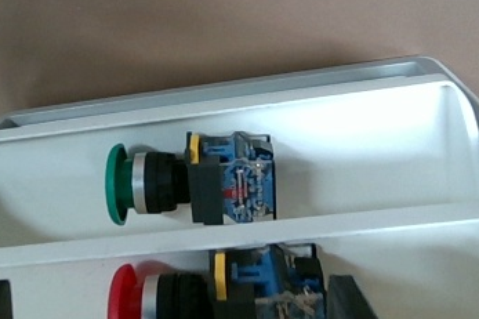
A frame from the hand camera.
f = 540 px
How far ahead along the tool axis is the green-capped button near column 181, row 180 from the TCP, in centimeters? roughly 7.9 centimeters
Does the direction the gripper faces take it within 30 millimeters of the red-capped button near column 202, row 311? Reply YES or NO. YES
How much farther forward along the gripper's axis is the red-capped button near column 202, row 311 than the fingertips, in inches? roughly 0.7 inches
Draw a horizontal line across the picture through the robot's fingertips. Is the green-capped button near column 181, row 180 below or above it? above
